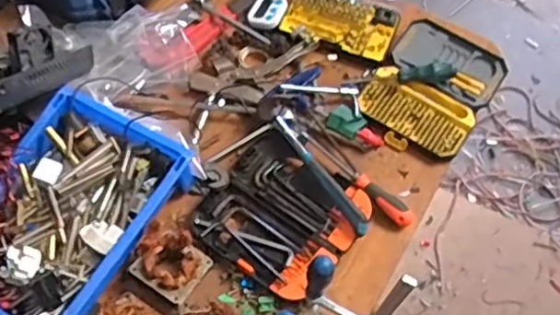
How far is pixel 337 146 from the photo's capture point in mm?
951

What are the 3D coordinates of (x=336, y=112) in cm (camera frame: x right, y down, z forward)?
(9.3, -7.0, 95.8)

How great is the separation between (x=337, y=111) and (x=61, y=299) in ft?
1.584

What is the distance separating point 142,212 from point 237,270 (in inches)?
6.07

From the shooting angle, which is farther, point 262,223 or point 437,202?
point 437,202

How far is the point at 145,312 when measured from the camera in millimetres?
794

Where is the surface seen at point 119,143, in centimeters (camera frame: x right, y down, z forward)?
(-22.3, -1.8, 87.6)

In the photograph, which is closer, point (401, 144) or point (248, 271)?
point (248, 271)

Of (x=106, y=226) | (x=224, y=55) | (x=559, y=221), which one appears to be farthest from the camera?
(x=559, y=221)

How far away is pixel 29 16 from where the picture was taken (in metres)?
0.957

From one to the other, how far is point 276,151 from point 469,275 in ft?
2.899

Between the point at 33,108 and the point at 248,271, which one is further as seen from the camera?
the point at 33,108

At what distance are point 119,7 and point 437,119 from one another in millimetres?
557

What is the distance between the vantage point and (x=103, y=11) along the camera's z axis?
1020 mm

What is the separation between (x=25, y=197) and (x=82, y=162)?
85 mm

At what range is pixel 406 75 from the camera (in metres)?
0.986

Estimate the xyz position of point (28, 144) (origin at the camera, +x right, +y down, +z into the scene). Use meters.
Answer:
(-0.339, -0.015, 0.861)

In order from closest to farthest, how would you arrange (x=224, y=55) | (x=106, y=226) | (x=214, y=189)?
(x=106, y=226)
(x=214, y=189)
(x=224, y=55)

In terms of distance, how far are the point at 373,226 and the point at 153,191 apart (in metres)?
0.325

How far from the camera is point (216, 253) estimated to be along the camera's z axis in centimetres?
86.8

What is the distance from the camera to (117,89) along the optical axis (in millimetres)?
975

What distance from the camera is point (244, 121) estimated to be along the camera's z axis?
3.201 feet

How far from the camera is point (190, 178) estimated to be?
899mm
